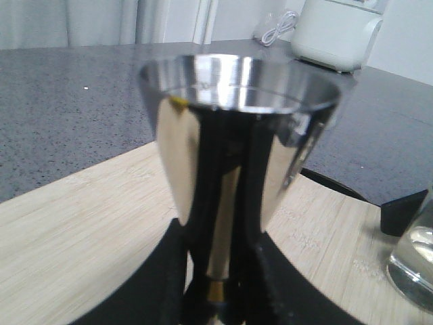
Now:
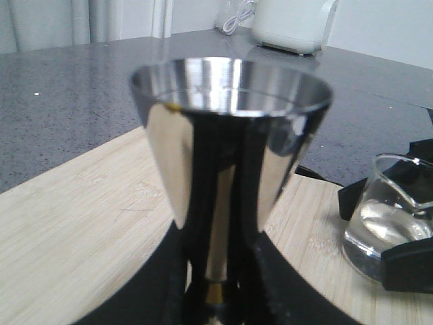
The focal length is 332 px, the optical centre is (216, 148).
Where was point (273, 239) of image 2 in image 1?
[317, 255]
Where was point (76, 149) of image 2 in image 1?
[123, 145]
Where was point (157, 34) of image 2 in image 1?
[198, 40]
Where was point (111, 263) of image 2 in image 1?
hidden
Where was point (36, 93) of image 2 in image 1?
[86, 88]
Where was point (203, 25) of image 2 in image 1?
[242, 35]
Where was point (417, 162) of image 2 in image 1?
out of view
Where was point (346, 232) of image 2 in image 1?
[392, 255]
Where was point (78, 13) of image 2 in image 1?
[127, 15]
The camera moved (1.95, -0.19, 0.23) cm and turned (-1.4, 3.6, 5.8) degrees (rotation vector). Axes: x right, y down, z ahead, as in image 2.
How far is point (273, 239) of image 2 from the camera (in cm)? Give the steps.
Same point in image 1: (317, 255)
Lens distortion: small
Corrected for the turn = (317, 255) rotated by (1.4, -3.6, -5.8) degrees = (304, 235)
Disparity in x = 304 - 273 = 31 px
Pixels from centre = 304 - 216 = 88 px
Depth = (focal length * move right - pixels from centre * move ahead) / disparity = (332 * 1.95 - 88 * 0.23) / 31 = (647.4 - 20.24) / 31 = 627.16 / 31 = 20.2 cm
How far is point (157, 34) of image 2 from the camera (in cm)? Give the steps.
Same point in image 1: (198, 40)
Lens distortion: small
Corrected for the turn = (198, 40) rotated by (1.4, -3.6, -5.8) degrees = (165, 34)
Disparity in x = 165 - 157 = 8 px, too small to triangulate
Depth by eye ≈ 83.5 cm
